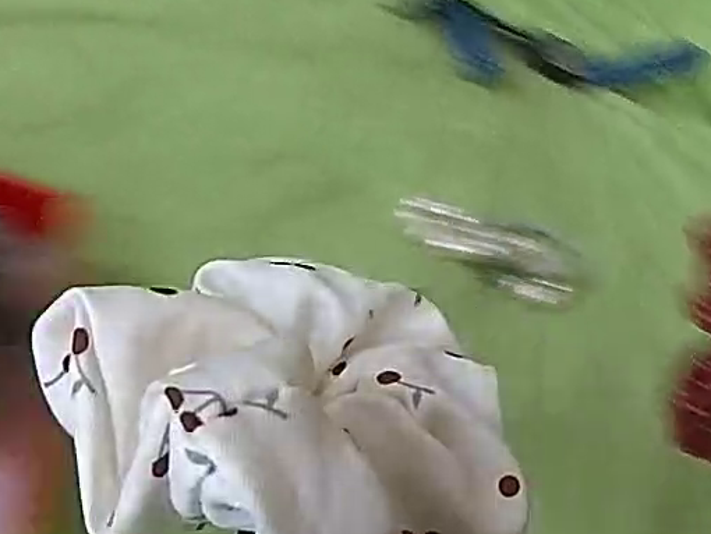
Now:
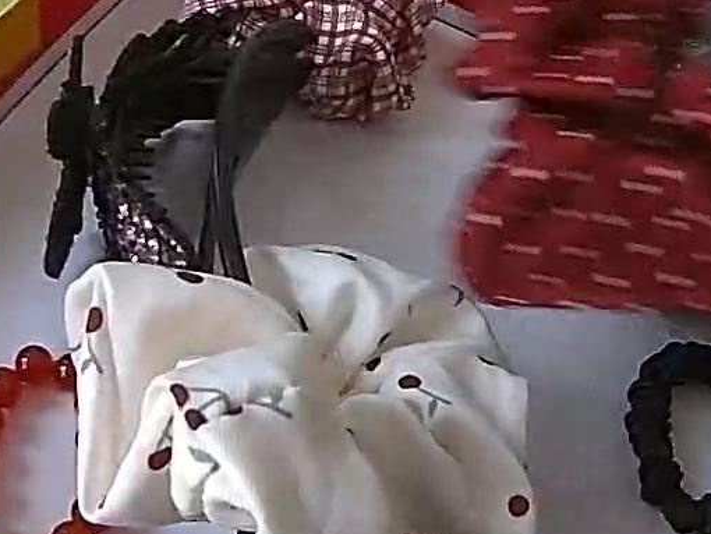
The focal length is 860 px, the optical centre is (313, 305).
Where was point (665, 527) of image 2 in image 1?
out of view
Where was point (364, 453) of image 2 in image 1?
moved
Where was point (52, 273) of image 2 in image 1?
out of view
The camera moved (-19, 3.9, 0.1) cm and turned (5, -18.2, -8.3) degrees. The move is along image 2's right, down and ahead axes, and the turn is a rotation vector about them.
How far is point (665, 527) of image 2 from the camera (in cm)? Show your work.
Same point in image 1: out of view, so can't triangulate
Estimated depth ≈ 17.8 cm
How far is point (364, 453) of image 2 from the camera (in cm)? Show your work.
Same point in image 1: it moved, so can't triangulate
Estimated depth ≈ 10.8 cm
